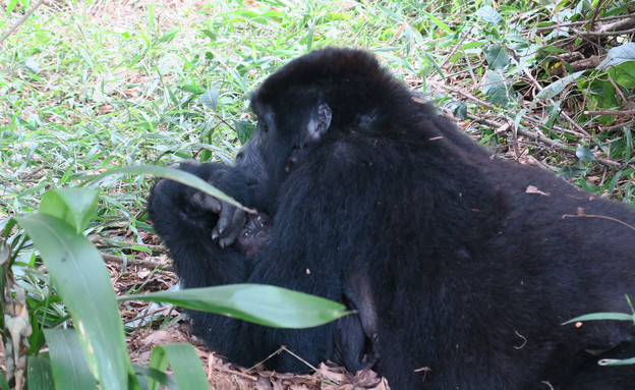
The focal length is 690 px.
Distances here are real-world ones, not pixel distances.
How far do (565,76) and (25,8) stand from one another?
4.20m

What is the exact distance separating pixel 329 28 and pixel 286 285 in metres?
2.94

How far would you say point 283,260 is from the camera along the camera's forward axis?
7.46 feet

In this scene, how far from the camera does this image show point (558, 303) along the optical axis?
197cm

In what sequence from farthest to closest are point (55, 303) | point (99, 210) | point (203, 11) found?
point (203, 11) → point (99, 210) → point (55, 303)

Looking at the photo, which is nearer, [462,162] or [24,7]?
[462,162]

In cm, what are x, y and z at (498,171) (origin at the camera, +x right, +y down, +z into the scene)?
(64, -8, 243)

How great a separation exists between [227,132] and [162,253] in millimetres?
918

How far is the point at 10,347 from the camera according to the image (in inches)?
60.9

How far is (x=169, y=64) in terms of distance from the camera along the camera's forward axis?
4.47m

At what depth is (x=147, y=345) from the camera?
8.22 ft

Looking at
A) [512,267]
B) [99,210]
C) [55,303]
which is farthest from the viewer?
[99,210]

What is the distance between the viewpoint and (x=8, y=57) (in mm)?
4746

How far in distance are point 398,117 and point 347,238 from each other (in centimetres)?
45

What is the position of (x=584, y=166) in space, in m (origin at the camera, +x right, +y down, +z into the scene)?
(1.33, -0.14, 3.42)

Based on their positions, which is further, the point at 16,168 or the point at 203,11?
the point at 203,11

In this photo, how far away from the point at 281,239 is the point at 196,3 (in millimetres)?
4017

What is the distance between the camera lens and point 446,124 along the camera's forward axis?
261 cm

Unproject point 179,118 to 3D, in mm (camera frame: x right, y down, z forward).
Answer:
(-762, -422, 3799)

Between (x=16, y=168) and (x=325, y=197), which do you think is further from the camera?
(x=16, y=168)

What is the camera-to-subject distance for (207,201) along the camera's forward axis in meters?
2.50

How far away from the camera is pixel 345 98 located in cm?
238

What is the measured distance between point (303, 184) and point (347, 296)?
40cm
